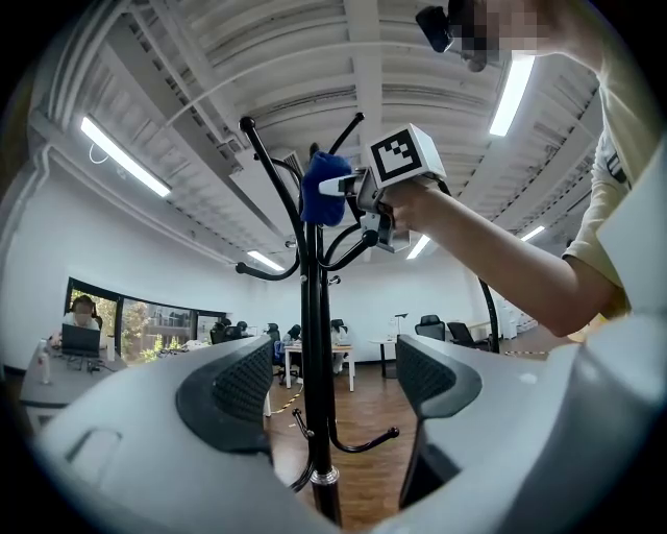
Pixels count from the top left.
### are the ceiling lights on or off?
they're on

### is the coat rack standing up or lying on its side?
standing upright

### How far does the pole at pixel (x=315, y=366) lie from the point of view of this shot? A rough figure will do.
0.2m

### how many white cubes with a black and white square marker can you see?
one

